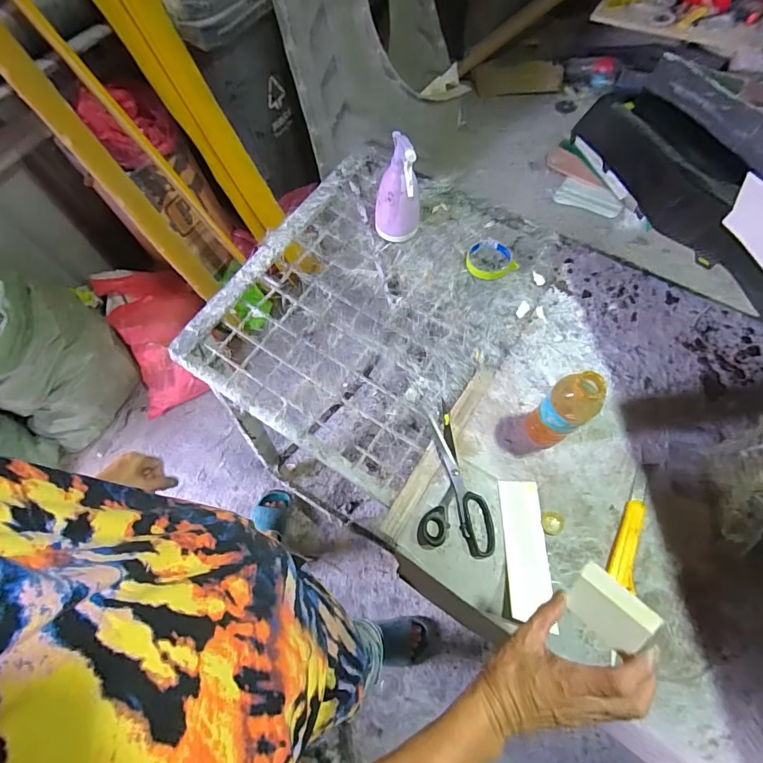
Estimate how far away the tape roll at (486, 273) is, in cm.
83.8
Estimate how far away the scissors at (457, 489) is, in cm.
67.3
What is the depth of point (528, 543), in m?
0.629
